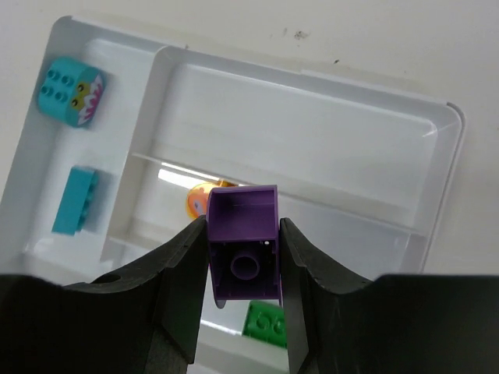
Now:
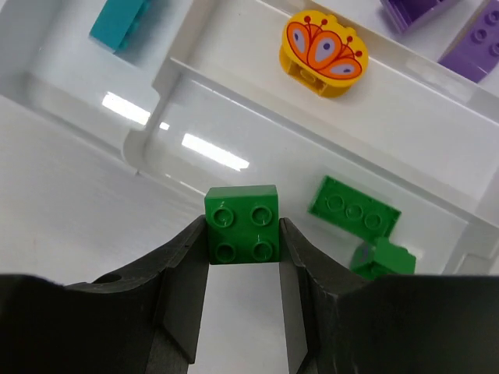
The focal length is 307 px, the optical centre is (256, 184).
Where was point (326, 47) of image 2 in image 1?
hidden
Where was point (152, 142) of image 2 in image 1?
hidden
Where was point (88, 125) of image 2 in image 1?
hidden
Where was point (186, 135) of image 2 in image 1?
hidden
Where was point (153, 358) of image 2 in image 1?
on the gripper
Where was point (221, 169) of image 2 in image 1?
hidden
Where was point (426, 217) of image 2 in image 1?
hidden
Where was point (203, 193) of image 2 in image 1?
hidden
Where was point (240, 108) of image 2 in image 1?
hidden
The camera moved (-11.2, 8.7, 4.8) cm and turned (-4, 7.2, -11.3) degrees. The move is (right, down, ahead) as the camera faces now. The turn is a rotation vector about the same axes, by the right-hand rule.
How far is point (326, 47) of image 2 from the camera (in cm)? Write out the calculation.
Match in image 1: hidden, so can't triangulate
Depth ≈ 20.7 cm
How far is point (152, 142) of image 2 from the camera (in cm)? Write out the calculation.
Match in image 1: hidden, so can't triangulate
Depth ≈ 24.1 cm
